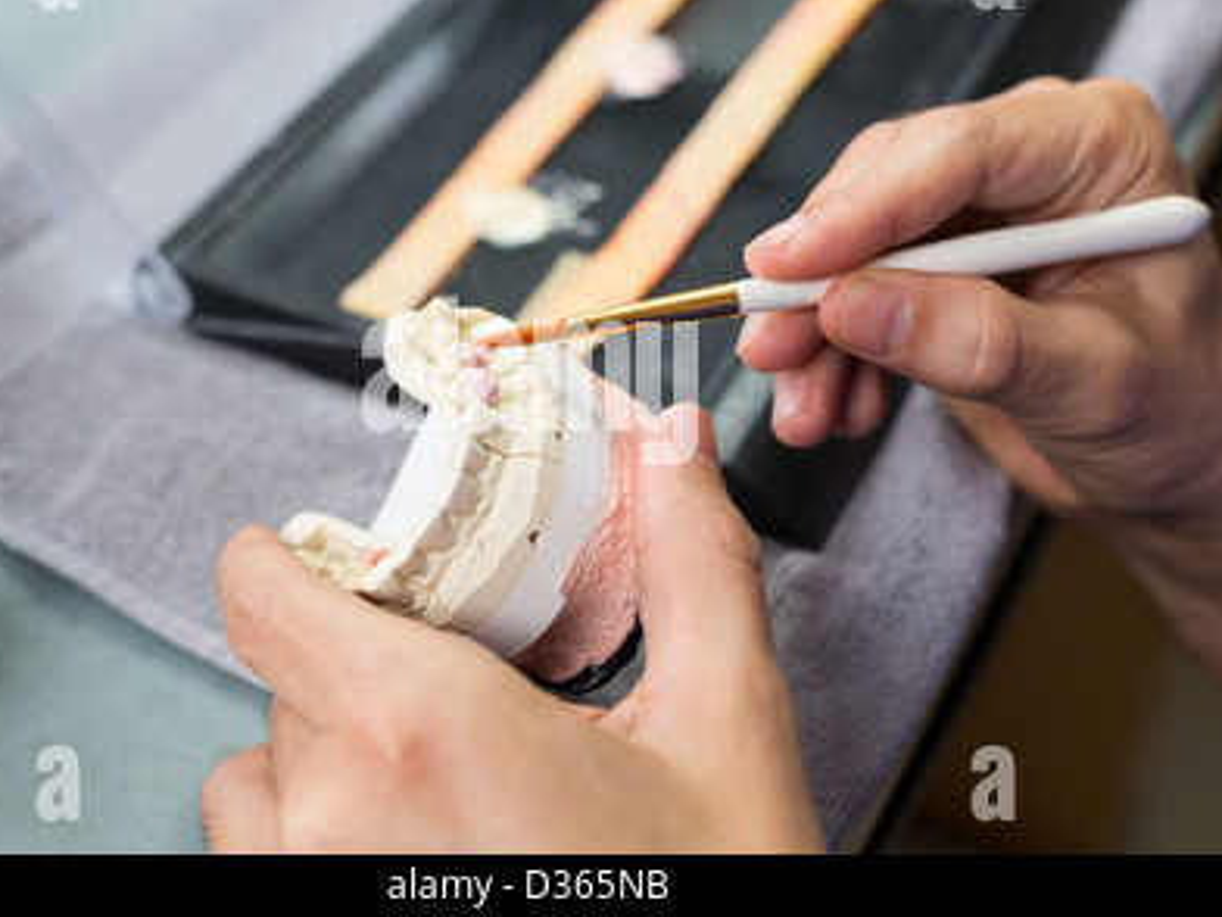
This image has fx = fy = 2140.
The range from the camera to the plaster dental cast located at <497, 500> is 341 millimeters.
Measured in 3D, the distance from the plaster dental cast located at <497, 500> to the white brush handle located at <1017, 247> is 102 millimeters.
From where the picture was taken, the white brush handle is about 367 millimeters away.
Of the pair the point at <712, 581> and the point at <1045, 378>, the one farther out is the point at <1045, 378>.
